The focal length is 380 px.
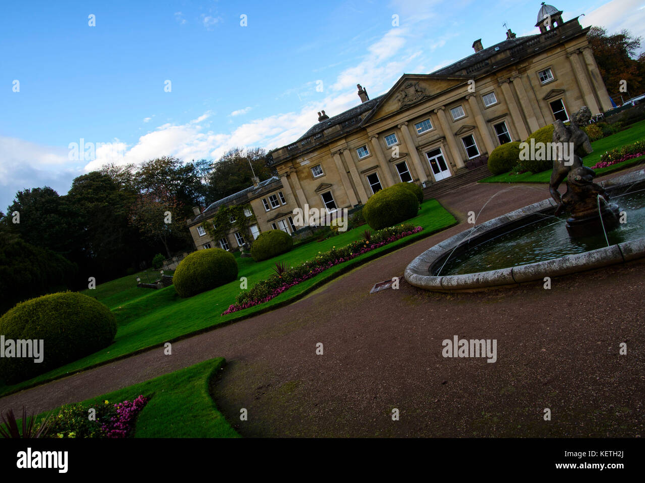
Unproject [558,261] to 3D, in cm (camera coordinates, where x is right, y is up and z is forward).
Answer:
(350, -30, 567)

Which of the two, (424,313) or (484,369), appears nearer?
(484,369)

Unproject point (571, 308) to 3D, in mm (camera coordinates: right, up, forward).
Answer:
(3251, -874, 4985)

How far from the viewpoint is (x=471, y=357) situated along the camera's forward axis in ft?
15.8

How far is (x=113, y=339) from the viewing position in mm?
15440

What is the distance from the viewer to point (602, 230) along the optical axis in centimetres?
693

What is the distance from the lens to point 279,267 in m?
15.3

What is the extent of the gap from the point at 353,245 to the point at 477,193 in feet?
33.0

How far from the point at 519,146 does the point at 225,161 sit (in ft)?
172

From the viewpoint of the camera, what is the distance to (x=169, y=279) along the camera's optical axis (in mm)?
35912

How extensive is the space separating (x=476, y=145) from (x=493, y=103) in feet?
13.1

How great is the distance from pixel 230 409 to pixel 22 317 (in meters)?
11.6

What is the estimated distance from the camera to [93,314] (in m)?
14.6

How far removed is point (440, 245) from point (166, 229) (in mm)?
46439

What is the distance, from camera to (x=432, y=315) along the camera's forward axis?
6637 mm

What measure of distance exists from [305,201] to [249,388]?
35.2 metres

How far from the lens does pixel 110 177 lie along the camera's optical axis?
189 feet

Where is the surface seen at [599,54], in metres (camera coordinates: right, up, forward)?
(37.06, 25.04, 51.23)

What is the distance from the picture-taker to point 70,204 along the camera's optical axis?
158ft

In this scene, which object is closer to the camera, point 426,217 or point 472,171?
point 426,217
